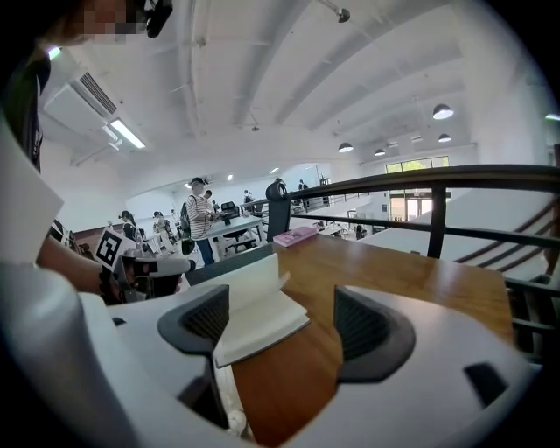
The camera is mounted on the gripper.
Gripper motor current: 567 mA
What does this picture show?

It shows a gripper's view of an open book with blank pages on a wooden table, in a bright white room with people in the background.

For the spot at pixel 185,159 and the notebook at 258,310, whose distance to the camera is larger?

the spot at pixel 185,159

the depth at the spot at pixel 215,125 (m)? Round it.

~3.1 m

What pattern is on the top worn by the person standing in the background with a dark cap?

The top has horizontal stripes.

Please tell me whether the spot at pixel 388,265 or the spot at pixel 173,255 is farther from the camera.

the spot at pixel 173,255

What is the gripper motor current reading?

The gripper motor current is 567 mA.

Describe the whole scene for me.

An open book or notebook with blank cream pages sits on a brown wooden table, between the two dark-tipped jaws of a gripper. A dark railing runs beside the table, and a pink item lies near the table's far end. Behind it is a large white room with hanging lamps, where several people are standing.

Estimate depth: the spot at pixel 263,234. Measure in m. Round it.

~1.9 m

